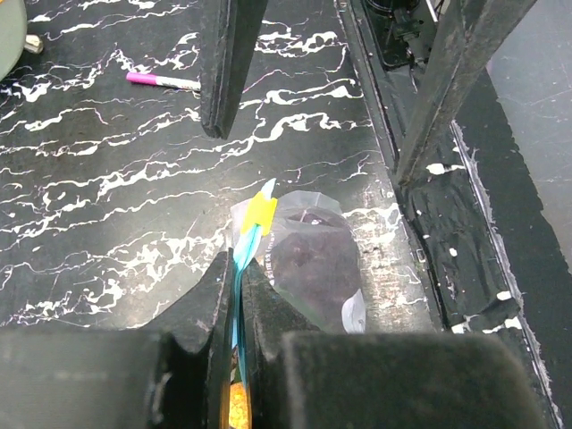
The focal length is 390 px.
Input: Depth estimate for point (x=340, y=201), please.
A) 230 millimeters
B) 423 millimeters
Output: B
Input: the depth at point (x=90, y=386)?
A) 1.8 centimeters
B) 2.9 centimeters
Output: B
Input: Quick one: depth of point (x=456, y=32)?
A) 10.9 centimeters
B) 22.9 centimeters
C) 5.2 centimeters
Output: A
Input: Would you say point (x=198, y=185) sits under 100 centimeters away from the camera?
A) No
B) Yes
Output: B
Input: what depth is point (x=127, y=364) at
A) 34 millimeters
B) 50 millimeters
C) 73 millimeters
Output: A
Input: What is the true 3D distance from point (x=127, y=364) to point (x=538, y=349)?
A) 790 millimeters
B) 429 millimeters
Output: B
